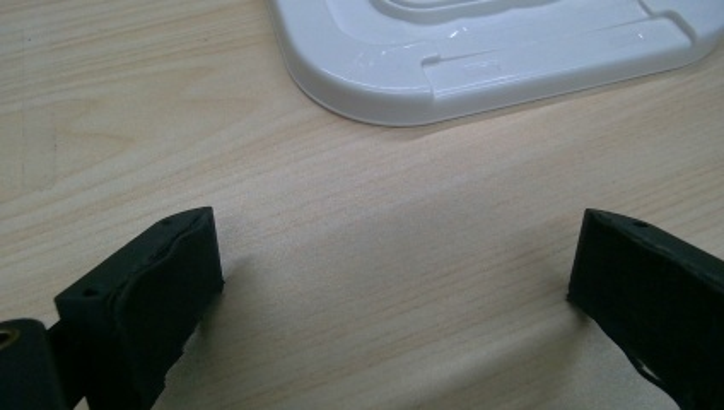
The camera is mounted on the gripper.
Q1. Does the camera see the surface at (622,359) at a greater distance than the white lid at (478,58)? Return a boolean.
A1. false

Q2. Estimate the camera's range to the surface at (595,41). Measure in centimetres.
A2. About 12.5 centimetres.

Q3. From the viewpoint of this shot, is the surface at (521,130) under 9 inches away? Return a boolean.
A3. true

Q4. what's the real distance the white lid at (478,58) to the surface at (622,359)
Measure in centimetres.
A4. Roughly 9.4 centimetres.

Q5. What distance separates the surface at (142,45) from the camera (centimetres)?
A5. 13.9 centimetres.

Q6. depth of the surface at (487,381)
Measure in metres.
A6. The camera is 0.088 metres from the surface at (487,381).

